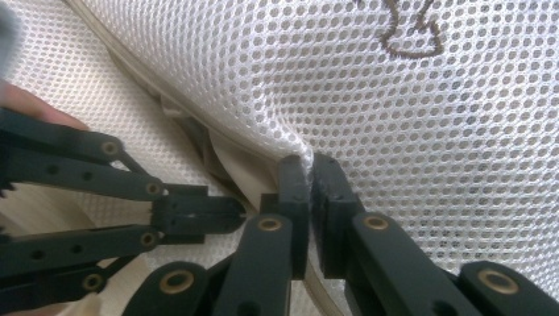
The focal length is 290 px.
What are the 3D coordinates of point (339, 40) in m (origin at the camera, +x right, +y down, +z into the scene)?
(0.018, -0.035, 0.084)

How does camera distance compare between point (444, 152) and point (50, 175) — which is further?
point (50, 175)

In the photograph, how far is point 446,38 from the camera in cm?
8.1

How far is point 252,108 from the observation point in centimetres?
9.2

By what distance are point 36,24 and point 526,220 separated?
27.1cm

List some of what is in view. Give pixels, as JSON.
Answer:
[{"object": "mesh", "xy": [369, 107]}]

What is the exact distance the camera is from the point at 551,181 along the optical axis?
0.083 m

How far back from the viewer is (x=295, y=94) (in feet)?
0.304

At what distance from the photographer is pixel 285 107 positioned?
9.4 centimetres

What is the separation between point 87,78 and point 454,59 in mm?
188

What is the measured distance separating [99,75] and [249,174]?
123 millimetres

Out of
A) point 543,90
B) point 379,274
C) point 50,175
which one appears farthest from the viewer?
point 50,175

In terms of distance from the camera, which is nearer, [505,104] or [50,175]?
[505,104]

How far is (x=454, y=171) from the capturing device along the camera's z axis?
0.284ft

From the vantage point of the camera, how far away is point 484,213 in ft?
0.287

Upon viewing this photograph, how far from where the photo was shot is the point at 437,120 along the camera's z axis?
83mm

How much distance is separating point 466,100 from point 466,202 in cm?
3.1

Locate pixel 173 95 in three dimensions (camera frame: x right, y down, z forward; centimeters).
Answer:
(-4.0, -2.3, 10.7)
